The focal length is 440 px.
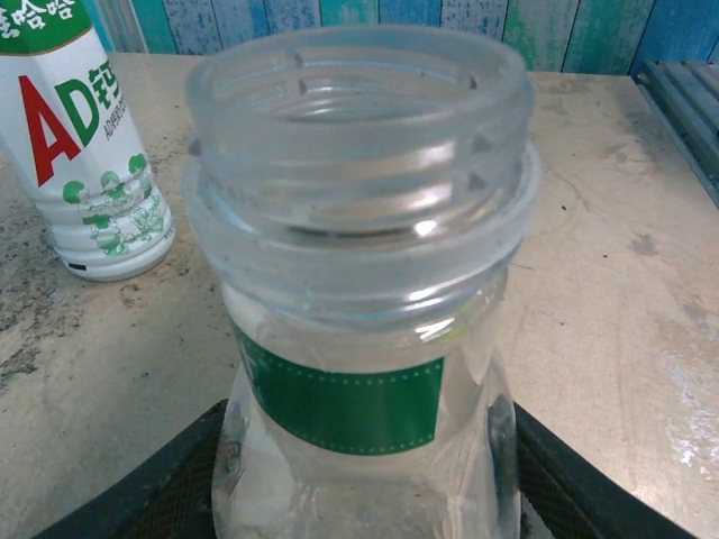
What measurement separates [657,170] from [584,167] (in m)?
0.056

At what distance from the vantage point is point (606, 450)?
0.577ft

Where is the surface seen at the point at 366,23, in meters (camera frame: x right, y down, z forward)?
(0.007, -0.331, 0.584)

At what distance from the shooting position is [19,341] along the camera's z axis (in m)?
0.226

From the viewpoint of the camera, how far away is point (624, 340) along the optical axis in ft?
0.712

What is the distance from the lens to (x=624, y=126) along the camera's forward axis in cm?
40.1

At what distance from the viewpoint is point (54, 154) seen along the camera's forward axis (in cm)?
20.4

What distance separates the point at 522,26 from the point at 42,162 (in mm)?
552

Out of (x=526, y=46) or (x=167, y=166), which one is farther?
(x=526, y=46)

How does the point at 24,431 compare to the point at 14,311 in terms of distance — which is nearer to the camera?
the point at 24,431

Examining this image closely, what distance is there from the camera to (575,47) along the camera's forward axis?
547 millimetres

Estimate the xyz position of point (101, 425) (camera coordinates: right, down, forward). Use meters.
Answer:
(-0.114, 0.068, 0.190)

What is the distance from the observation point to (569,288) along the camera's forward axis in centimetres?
24.6

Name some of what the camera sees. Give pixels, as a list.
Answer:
- clear bottle [361,225]

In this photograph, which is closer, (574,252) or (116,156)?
(116,156)

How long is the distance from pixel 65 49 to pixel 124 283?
0.411 ft

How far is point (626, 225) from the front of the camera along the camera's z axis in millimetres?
288

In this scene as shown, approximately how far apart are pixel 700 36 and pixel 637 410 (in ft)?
1.789
